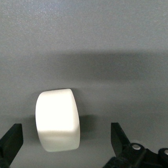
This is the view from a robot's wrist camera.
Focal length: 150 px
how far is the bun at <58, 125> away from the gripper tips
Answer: My estimate: 36 mm.
